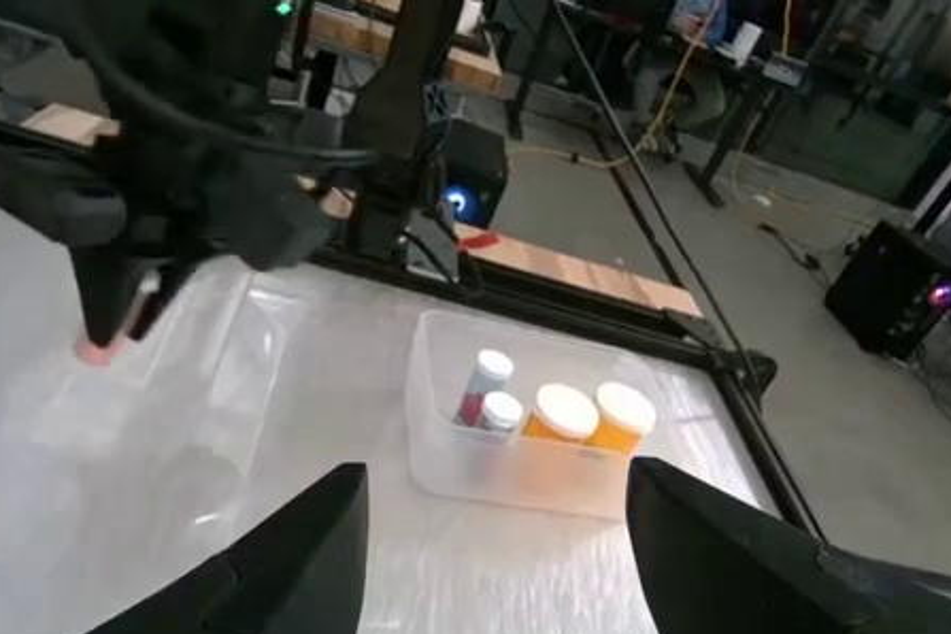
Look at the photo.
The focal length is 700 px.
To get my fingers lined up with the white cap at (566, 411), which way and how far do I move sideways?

67 mm right.

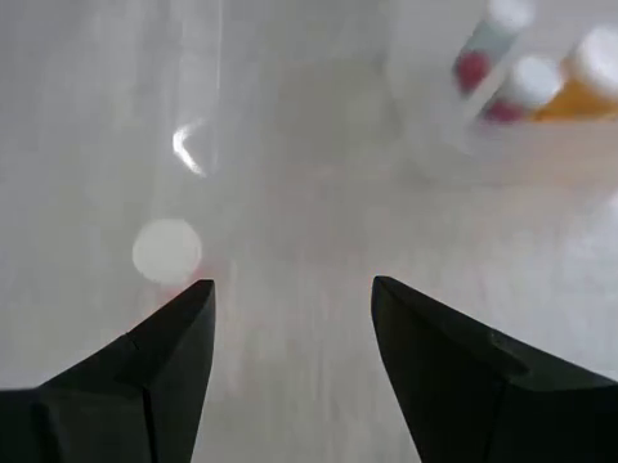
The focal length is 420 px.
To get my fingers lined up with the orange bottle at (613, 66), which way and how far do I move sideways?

162 mm right.

